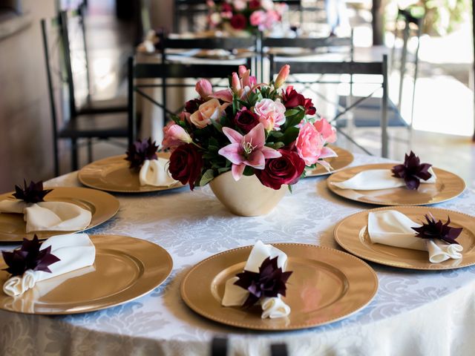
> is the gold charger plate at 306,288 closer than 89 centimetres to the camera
no
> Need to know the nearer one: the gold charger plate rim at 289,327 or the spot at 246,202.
The gold charger plate rim at 289,327 is closer.
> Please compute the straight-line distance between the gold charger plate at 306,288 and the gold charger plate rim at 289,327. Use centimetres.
13.5 centimetres
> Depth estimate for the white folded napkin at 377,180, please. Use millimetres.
Looks like 2231 millimetres.
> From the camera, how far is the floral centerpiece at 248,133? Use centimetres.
Looks like 190.4 centimetres.
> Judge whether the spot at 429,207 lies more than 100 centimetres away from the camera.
yes
